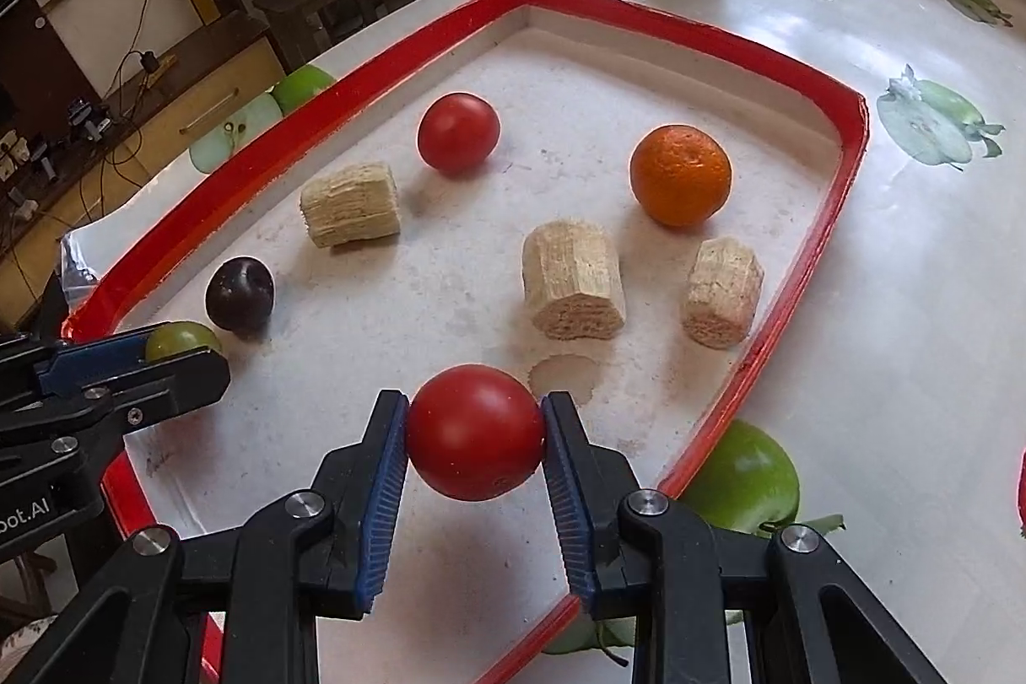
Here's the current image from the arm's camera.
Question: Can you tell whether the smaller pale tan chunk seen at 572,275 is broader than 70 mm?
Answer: No.

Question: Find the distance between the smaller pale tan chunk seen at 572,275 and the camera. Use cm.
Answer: I'd say 14.6 cm.

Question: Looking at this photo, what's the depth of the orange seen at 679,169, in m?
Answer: It's roughly 0.159 m from the lens.

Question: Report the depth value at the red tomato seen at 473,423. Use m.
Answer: The red tomato seen at 473,423 sits about 0.106 m away.

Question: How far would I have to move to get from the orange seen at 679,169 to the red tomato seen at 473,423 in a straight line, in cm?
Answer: roughly 10.9 cm

